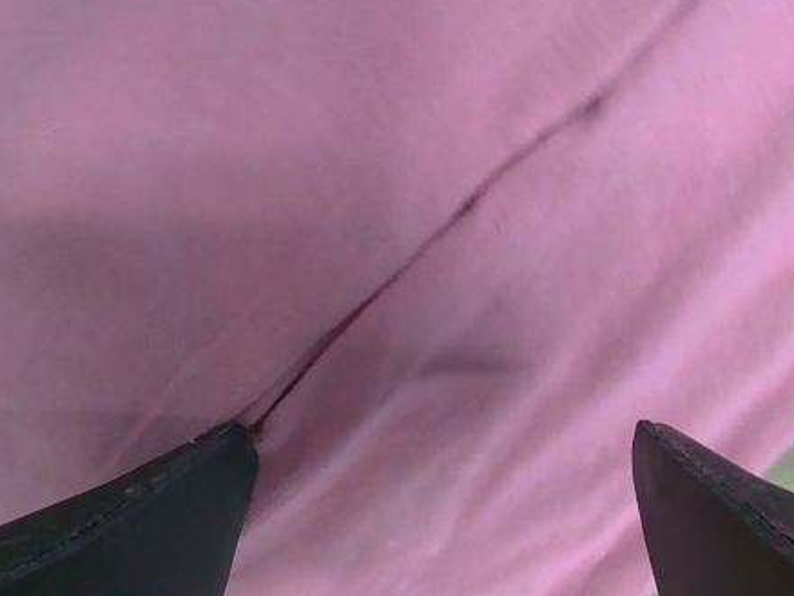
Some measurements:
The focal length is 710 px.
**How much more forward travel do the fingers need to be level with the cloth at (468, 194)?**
Still 3.7 cm.

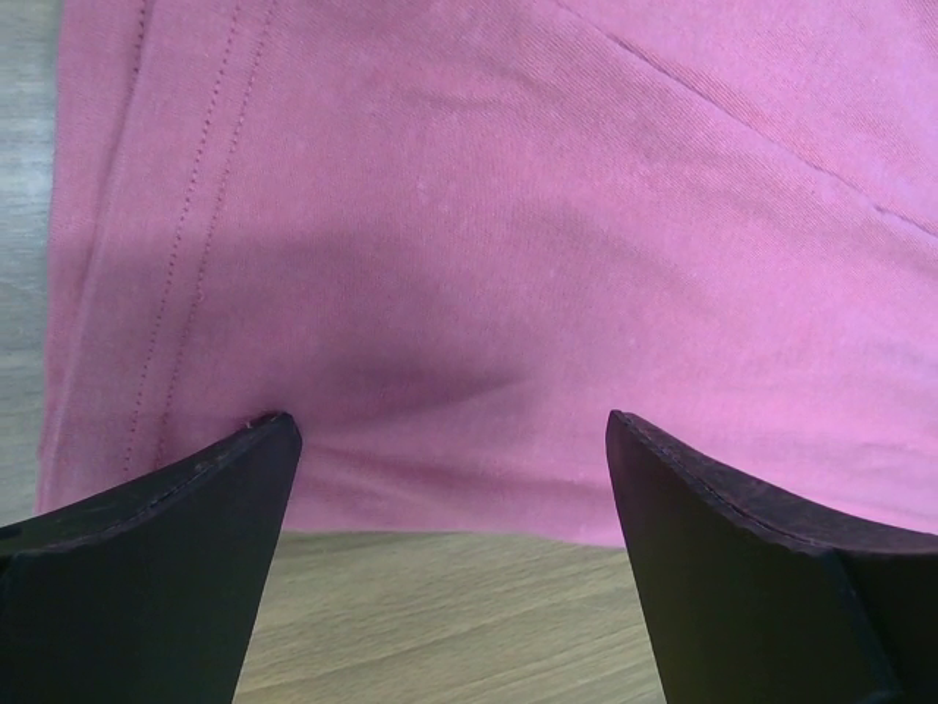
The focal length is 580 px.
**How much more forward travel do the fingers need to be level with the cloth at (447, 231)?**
Still 4.1 cm.

